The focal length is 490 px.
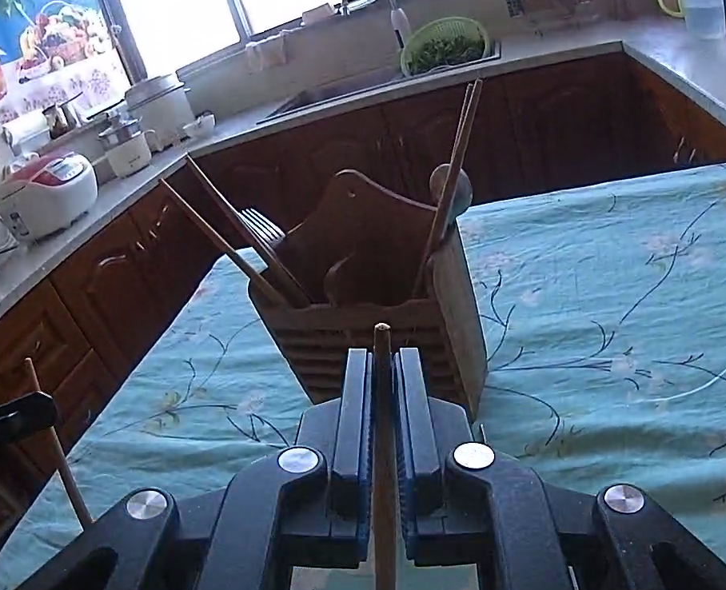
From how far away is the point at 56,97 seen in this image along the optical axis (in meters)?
1.73

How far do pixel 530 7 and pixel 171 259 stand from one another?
144.2 centimetres

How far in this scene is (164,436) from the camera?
17.97 inches

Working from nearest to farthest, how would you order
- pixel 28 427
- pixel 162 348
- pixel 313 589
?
pixel 28 427 < pixel 313 589 < pixel 162 348

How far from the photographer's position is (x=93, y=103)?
1.94m

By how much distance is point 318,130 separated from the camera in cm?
142.1

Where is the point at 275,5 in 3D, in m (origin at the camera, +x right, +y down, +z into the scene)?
(-0.402, -1.271, 1.894)

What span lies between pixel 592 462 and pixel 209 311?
515 mm

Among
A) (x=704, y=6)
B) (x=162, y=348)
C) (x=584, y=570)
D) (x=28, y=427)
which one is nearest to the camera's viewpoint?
(x=584, y=570)

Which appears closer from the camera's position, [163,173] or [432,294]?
[432,294]

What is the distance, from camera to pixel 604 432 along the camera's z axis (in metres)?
0.30

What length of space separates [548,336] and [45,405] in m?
0.37

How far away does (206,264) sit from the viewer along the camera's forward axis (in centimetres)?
164.9

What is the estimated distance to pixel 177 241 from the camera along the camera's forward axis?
152.0 cm

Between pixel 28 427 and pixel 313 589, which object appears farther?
pixel 313 589

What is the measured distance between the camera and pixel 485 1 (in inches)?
58.21

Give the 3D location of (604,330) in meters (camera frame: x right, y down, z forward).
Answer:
(0.202, 0.034, 0.379)

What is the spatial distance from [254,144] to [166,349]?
1.06 meters

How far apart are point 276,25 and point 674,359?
214.6 cm

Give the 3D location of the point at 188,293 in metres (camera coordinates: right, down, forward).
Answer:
(-0.575, 0.003, 1.556)

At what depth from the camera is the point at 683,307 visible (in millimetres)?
359

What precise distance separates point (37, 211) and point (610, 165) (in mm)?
1655

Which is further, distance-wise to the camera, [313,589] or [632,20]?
[632,20]
